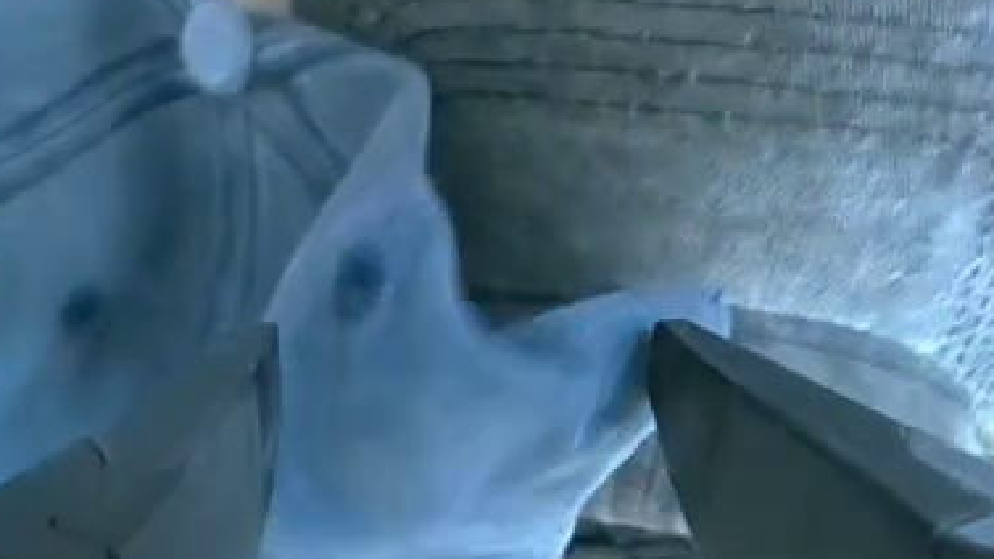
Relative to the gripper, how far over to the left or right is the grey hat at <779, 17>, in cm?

right: 5.1 cm

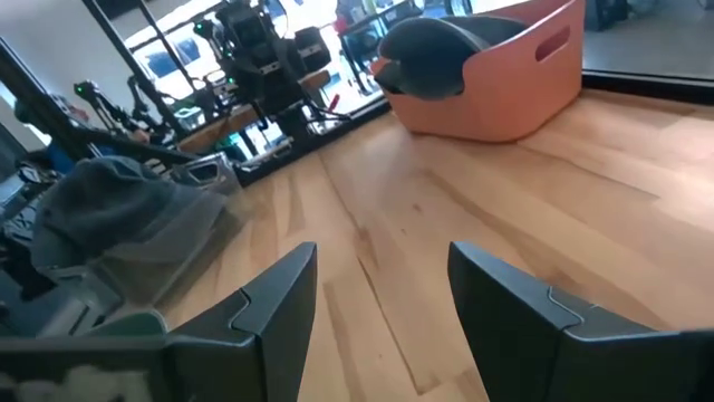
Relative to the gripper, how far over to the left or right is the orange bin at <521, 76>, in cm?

right: 16.7 cm

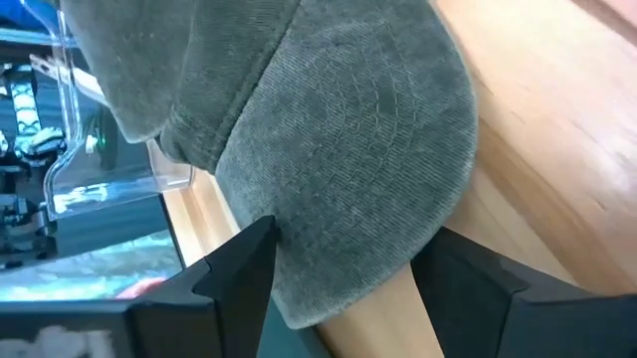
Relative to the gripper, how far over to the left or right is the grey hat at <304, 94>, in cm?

left: 1.5 cm

